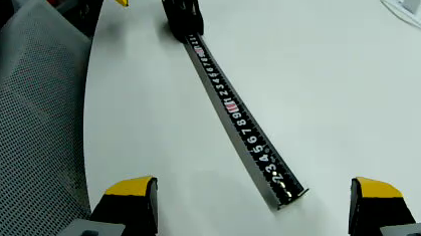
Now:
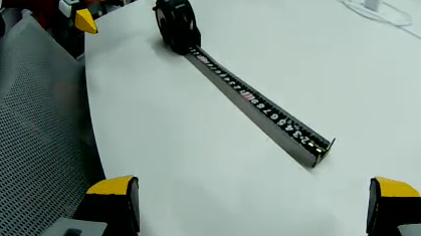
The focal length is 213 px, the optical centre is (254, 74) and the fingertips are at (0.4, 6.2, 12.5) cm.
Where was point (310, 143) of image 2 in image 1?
[282, 183]
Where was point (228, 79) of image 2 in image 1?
[217, 81]
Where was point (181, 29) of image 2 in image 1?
[183, 14]
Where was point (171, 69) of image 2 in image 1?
[168, 58]
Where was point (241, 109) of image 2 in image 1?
[222, 121]
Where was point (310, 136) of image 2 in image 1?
[284, 174]
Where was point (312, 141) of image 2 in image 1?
[285, 181]
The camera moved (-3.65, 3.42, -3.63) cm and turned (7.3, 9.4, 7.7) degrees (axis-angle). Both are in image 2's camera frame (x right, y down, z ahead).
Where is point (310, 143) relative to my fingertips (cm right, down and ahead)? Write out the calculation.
Same point in image 1: (282, 183)
Lens distortion: noticeable, but triangulation still works here
Without the rotation = (282, 183) rotated by (-7.3, -9.4, -7.7) degrees = (265, 215)
Disparity in y = 215 - 143 = 72 px
Pixels from centre = 215 - 74 = 141 px
Depth = (focal length * move down - pixels from centre * move ahead) / disparity = (213 * 3.42 - 141 * (-3.63)) / 72 = (728.46 - (-511.83)) / 72 = 1240.29 / 72 = 17.2 cm
Right of the camera: about 4.8 cm
Down from the camera: about 5.9 cm
From the fingertips = (right, down, depth) - fingertips = (4.8, 5.9, 17.2) - (0.4, 6.2, 12.5) = (4.4, -0.3, 4.7) cm
Between the fingers? no
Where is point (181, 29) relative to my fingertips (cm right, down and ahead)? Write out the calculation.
Same point in image 1: (183, 14)
Lens distortion: small
Without the rotation = (183, 14) rotated by (-7.3, -9.4, -7.7) degrees = (138, 52)
Disparity in x = 138 - 181 = -43 px
Pixels from centre = 138 - 254 = -116 px
Depth = (focal length * move right - pixels from centre * move ahead) / disparity = (213 * (-3.65) - (-116) * (-3.63)) / (-43) = (-777.45 - 421.08) / (-43) = -1198.53 / (-43) = 27.9 cm
Right of the camera: about -10.2 cm
Down from the camera: about -6.2 cm
From the fingertips = (right, down, depth) - fingertips = (-10.2, -6.2, 27.9) - (0.4, 6.2, 12.5) = (-10.6, -12.4, 15.4) cm
Between the fingers? no
